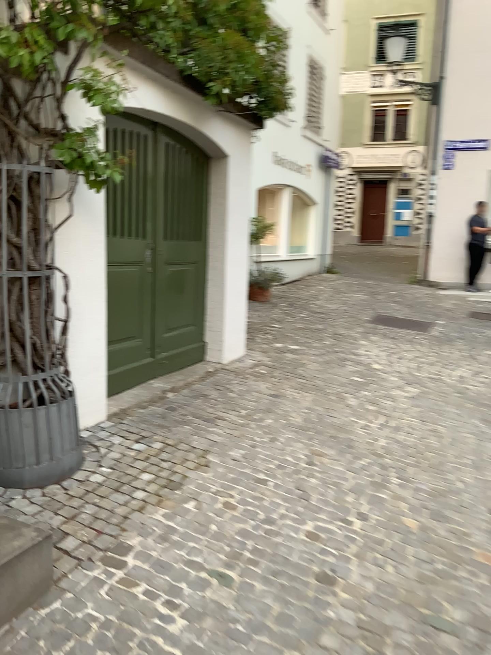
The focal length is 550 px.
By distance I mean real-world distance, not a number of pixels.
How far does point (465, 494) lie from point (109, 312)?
244cm

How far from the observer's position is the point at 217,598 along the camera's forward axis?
199cm

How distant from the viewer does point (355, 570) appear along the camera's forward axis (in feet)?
7.32

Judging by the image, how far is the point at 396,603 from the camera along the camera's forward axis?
2.07m

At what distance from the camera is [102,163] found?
8.67 feet

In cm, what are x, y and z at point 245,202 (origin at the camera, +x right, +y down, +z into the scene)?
(-1, -110, 487)

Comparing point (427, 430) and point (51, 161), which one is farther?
point (427, 430)

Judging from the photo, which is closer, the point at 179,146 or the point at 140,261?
the point at 140,261

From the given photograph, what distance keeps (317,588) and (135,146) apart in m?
2.96

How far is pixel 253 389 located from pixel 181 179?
1.76 m

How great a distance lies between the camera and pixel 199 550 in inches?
88.4

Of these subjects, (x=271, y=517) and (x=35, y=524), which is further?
(x=271, y=517)

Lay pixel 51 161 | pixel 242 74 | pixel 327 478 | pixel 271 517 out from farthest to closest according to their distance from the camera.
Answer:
pixel 242 74, pixel 327 478, pixel 51 161, pixel 271 517

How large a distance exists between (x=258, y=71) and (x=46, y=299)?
2.59 meters

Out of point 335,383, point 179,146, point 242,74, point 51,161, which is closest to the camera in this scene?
point 51,161

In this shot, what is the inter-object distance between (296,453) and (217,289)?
1986 mm

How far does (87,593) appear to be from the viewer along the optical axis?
1.95 m

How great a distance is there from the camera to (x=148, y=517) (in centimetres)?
243

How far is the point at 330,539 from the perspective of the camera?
241cm

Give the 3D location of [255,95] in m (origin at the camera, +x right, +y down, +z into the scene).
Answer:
(0.07, -1.83, 4.32)

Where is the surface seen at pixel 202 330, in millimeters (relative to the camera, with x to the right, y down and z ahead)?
(-398, 40, 4871)

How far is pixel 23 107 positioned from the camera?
8.44ft

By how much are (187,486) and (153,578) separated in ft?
2.24
